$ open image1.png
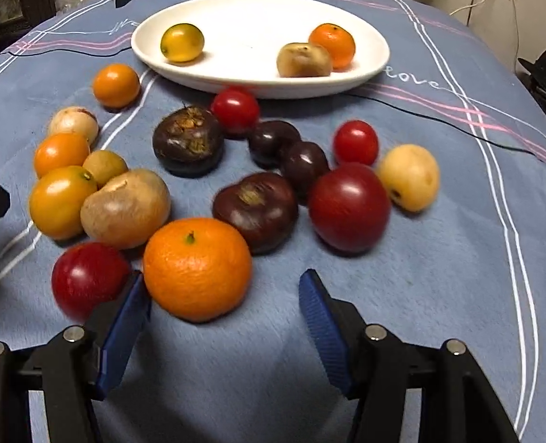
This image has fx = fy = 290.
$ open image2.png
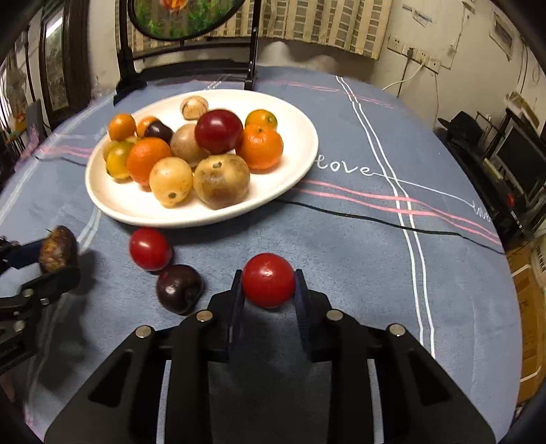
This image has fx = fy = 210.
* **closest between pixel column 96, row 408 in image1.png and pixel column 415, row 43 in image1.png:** Pixel column 96, row 408 in image1.png.
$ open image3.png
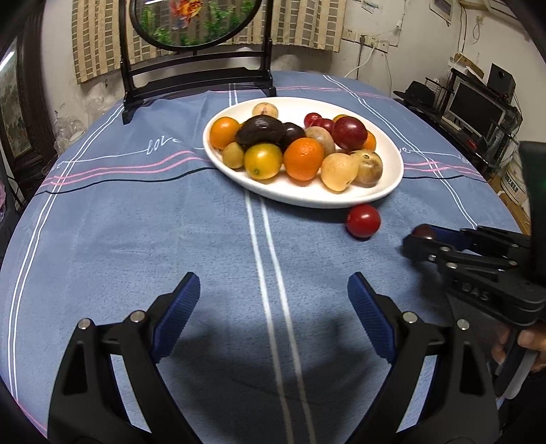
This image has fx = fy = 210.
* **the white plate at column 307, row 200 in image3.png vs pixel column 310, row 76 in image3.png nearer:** The white plate at column 307, row 200 in image3.png.
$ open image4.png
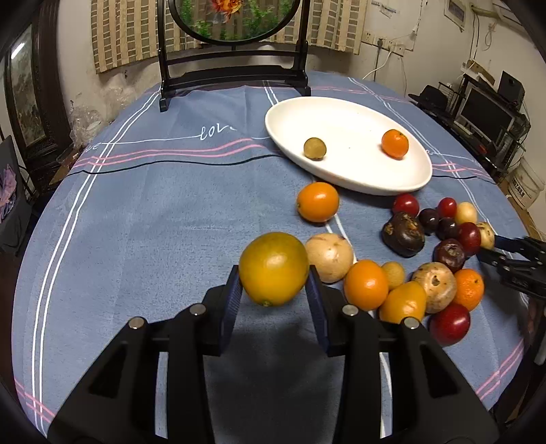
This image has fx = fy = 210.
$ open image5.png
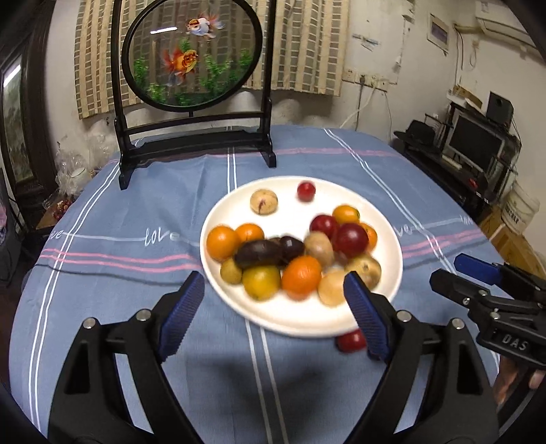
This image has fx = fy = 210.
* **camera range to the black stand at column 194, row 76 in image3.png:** 39.0 cm.
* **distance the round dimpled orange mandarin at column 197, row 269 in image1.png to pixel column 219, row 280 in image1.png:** 0.9 cm.
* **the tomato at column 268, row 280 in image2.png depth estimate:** 10.5 cm.
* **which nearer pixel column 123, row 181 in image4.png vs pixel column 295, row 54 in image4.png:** Pixel column 123, row 181 in image4.png.
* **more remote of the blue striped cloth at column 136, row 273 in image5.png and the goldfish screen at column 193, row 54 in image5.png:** The goldfish screen.
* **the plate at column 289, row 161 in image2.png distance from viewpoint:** 20.0 cm.
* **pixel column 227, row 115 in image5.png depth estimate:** 42.0 cm.
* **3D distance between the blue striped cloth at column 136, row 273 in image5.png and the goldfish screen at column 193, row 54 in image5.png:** 41.0 cm.
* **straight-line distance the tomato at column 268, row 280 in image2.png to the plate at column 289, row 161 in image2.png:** 13.2 cm.
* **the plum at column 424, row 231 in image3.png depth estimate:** 15.7 cm.
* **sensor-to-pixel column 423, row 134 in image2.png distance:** 31.5 cm.
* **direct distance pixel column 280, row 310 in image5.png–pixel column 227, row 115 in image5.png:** 40.1 cm.
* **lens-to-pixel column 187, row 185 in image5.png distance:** 36.3 cm.
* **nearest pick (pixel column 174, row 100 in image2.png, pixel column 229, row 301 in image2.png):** Pixel column 229, row 301 in image2.png.
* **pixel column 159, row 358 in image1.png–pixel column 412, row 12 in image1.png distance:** 62.9 cm.
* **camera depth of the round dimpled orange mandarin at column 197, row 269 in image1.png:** 9.9 cm.
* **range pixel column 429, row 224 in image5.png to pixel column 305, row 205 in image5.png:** 24.3 cm.
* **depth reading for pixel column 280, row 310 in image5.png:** 20.1 cm.
